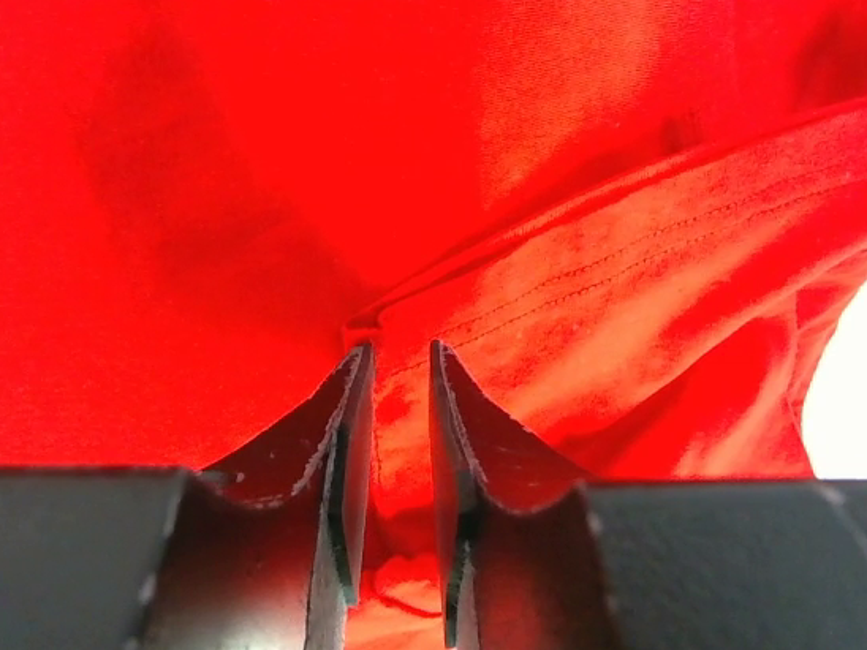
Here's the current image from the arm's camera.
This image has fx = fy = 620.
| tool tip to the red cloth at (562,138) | 69 mm |
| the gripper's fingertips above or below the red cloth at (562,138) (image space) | below |
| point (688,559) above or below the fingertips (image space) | below |
